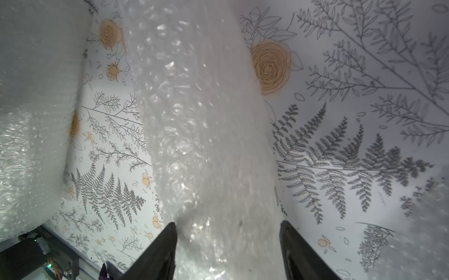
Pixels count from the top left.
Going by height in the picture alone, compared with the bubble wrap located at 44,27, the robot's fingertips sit lower.
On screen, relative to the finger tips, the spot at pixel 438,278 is lower.
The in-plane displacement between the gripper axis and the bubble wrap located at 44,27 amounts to 17.7cm left and 11.2cm up.
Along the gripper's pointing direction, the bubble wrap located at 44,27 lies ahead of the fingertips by 11.6cm.
